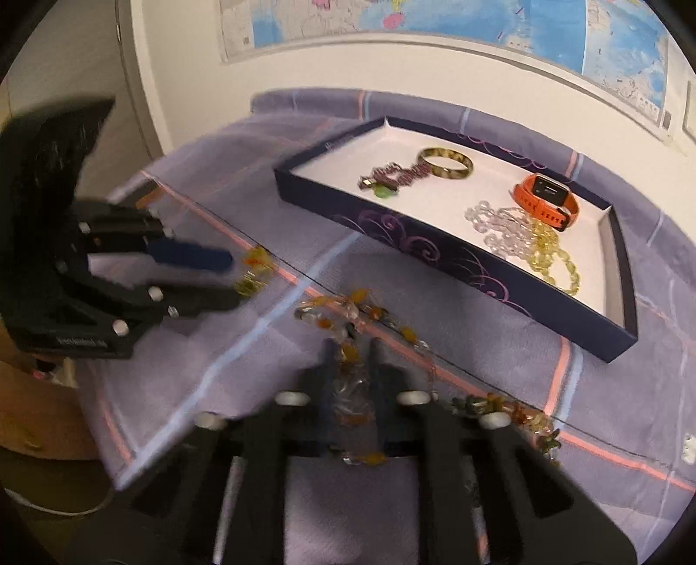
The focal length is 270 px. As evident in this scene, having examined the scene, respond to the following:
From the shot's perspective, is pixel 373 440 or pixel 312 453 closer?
pixel 312 453

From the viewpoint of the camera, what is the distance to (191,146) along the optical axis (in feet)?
1.184

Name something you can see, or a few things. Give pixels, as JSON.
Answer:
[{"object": "amber bead necklace", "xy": [348, 313]}]

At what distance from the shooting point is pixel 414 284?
160 mm

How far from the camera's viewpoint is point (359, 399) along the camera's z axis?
0.116m

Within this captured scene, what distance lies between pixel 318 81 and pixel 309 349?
0.511 m

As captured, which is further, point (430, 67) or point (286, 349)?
point (430, 67)

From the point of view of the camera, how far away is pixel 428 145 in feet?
0.925

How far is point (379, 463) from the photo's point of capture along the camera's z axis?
0.317 ft

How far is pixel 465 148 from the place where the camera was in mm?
261

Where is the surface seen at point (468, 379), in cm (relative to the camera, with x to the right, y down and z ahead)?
(5.9, 5.0, 11.9)

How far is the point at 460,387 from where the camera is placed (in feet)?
0.384

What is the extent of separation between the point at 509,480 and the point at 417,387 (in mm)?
78

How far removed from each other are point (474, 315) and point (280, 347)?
11.0cm

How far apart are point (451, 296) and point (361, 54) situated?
0.432 metres

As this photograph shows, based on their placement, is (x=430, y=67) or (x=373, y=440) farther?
(x=430, y=67)

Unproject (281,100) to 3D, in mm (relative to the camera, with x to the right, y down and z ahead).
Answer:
(-148, -385, 465)

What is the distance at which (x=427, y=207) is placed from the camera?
0.684 ft
